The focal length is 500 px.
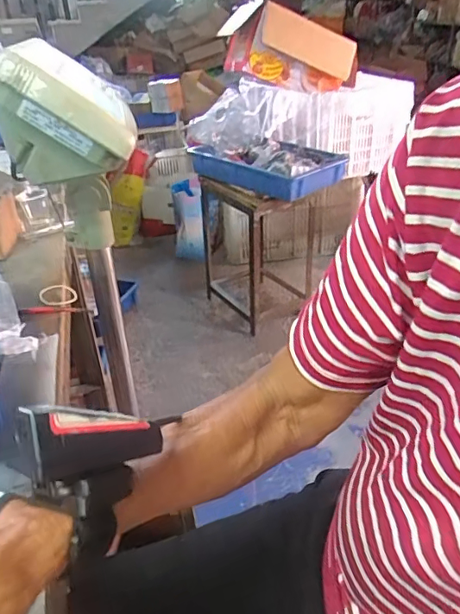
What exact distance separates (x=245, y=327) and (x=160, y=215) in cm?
87.7

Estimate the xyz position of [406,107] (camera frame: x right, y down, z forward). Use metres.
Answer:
(0.639, -0.723, 1.805)

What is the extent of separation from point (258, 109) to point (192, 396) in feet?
3.91

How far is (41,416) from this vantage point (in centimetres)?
22.3

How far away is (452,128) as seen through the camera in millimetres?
219

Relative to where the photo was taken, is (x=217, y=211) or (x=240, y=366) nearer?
(x=240, y=366)

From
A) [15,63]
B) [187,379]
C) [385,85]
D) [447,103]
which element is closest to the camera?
[447,103]

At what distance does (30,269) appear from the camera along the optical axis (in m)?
0.71

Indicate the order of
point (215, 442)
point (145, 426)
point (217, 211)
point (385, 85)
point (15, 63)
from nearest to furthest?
point (145, 426)
point (215, 442)
point (15, 63)
point (385, 85)
point (217, 211)

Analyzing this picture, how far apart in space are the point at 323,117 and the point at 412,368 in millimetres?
1548

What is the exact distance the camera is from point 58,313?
1.966 ft

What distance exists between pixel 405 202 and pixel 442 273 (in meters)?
0.04

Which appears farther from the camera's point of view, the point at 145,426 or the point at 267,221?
the point at 267,221

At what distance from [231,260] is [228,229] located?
14.1 cm

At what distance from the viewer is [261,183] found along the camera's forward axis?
4.559 ft

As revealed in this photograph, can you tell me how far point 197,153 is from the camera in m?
1.55

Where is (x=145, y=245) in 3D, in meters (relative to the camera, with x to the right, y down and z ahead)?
(-0.391, -0.283, 2.318)

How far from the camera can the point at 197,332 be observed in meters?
1.68

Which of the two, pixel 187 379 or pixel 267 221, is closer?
pixel 187 379

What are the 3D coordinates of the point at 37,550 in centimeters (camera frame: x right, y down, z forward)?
(-8.5, 10.7, 22.2)

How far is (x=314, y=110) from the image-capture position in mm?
1650

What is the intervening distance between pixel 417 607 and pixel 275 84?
186.6 centimetres

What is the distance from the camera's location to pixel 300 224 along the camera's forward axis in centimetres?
198.1
